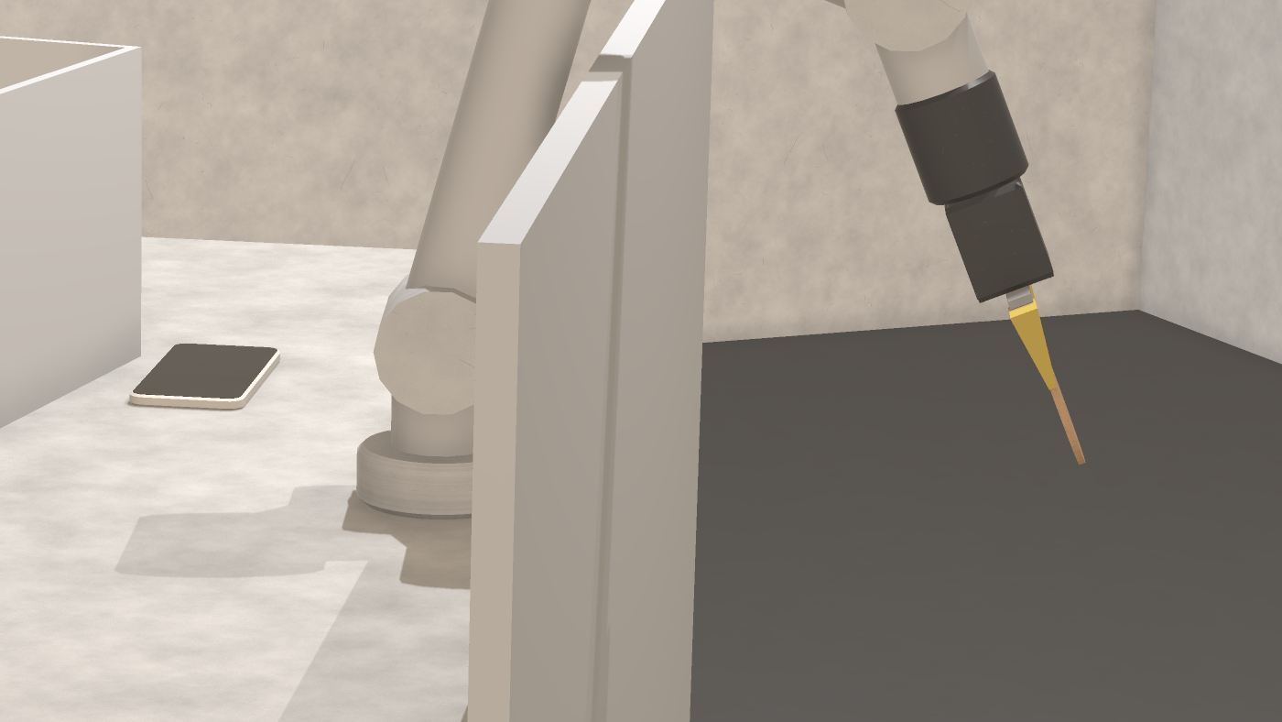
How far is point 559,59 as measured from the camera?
2409 mm

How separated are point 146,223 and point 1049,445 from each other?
1.405 meters

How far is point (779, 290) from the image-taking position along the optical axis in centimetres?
663.0

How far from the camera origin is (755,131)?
6546 millimetres

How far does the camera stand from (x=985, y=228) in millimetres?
2421

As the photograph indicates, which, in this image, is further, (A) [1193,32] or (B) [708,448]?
(A) [1193,32]

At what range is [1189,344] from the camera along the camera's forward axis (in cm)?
668.8

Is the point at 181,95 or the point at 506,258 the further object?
the point at 181,95

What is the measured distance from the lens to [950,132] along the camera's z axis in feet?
7.925

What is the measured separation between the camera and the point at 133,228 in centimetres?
281.5

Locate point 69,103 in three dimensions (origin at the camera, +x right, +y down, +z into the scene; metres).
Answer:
(-0.381, -0.171, 2.692)

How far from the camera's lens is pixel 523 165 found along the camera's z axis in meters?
2.422

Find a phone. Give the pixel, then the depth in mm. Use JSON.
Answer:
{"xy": [205, 377], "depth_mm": 2757}

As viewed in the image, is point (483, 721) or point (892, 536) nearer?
point (483, 721)

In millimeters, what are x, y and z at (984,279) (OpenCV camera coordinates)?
(207, -49, 2427)

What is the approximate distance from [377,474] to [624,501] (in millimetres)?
174

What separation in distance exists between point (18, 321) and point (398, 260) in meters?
0.597

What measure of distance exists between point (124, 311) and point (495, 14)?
52.0cm
